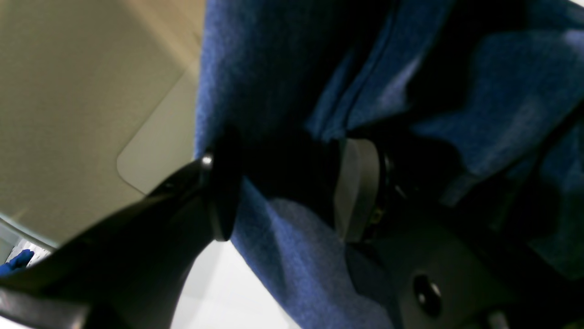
(1) Which of these two is further from the camera: the spot at pixel (252, 283), the spot at pixel (80, 146)?
Solution: spot at pixel (80, 146)
(2) So how far away from us is the spot at pixel (174, 109) in this picture (centimeters)?
Solution: 43.0
(3) Which is farther from the spot the photo was taken from, the spot at pixel (126, 195) or the spot at pixel (220, 275)?
Solution: spot at pixel (126, 195)
(4) Give me the range from the camera to the spot at pixel (85, 63). (Unit: centimeters)
Solution: 32.7
